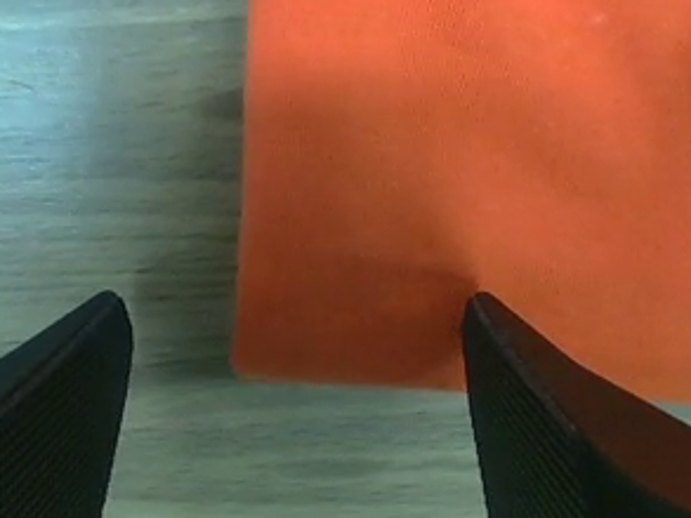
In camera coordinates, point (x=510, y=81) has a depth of 13.5 cm.
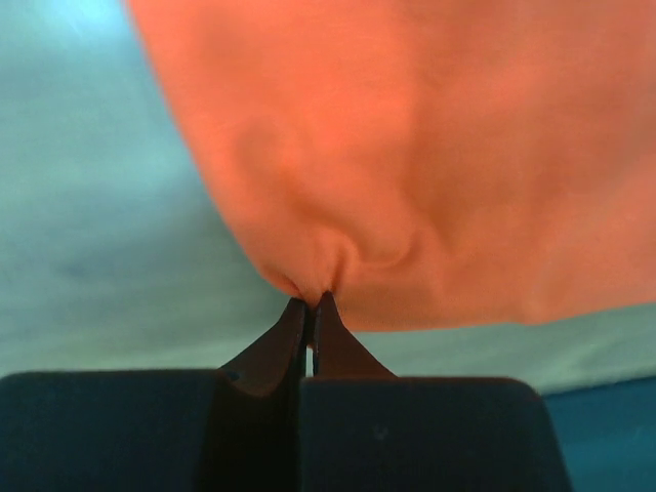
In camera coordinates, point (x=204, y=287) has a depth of 14.9 cm.
